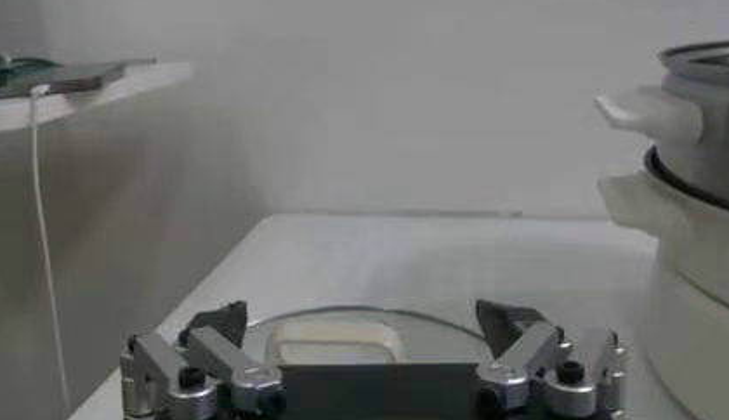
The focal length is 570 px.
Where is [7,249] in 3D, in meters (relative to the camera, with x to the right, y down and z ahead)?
(-0.571, 0.063, 0.882)

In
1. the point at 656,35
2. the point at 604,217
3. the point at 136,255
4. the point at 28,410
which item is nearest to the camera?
the point at 656,35

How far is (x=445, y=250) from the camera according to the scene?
25.12 inches

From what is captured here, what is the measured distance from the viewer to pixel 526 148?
2.287ft

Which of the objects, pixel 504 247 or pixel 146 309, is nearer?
pixel 504 247

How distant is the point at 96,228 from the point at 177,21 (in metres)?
0.340

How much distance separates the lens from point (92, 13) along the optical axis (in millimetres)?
726

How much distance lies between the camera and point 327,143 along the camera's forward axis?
2.418 feet

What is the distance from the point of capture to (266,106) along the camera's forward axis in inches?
28.86

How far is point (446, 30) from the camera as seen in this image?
664mm

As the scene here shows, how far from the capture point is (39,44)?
0.753 meters

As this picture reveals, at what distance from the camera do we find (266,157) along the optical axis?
75.7 centimetres

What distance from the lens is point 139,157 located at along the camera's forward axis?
788mm

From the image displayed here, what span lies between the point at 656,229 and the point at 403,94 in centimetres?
40.4

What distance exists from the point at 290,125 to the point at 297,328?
0.422 meters

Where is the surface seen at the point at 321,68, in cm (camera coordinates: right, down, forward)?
(-5.4, -17.7, 70.4)

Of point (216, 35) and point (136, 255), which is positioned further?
point (136, 255)

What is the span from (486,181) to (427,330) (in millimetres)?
292

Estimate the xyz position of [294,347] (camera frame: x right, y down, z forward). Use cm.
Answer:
(-4.7, 9.0, 37.8)

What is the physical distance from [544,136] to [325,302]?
13.47 inches

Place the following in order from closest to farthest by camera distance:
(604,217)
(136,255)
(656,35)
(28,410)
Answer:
(656,35)
(604,217)
(136,255)
(28,410)

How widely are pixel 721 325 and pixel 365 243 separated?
392mm

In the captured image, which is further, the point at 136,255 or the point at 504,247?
the point at 136,255
